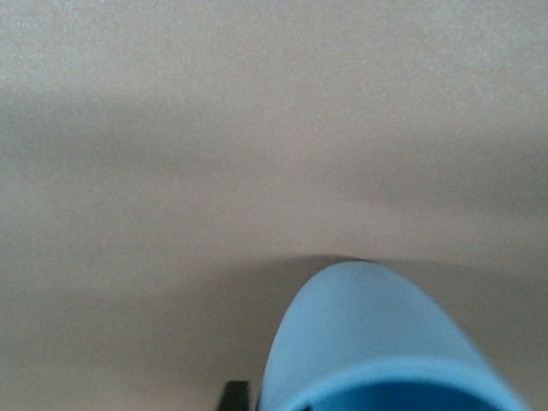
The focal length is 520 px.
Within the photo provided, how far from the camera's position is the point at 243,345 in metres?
0.231

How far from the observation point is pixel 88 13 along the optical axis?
0.201 m

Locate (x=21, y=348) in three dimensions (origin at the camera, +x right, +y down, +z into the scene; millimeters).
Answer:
(-116, 66, 238)

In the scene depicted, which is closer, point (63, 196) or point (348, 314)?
point (348, 314)

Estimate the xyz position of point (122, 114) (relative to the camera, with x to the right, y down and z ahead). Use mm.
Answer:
(-60, -36, 209)

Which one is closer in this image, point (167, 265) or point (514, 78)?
point (514, 78)

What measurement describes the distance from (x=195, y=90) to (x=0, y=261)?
0.115m

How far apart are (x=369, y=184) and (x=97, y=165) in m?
0.111

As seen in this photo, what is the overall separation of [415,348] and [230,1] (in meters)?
0.140

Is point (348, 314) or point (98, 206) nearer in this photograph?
point (348, 314)

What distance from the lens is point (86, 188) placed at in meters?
0.217

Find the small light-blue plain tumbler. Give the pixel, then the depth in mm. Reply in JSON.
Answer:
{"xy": [380, 406], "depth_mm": 212}

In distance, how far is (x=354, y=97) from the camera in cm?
20.2

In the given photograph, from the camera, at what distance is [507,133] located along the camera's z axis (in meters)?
0.201

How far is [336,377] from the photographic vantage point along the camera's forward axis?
12.9 centimetres

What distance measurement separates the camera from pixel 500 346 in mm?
224

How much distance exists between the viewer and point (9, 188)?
21.9 cm
